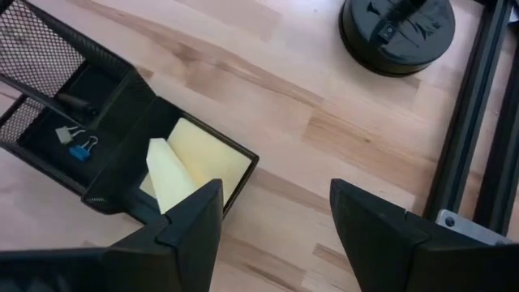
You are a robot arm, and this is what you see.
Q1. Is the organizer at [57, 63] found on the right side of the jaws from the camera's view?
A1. No

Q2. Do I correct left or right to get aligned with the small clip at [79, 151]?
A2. Left

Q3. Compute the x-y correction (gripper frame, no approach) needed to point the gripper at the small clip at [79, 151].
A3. 18.2 centimeters left; 3.9 centimeters down

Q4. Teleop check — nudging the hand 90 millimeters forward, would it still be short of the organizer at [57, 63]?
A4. Yes

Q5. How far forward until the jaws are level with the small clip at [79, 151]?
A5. 13.8 centimeters

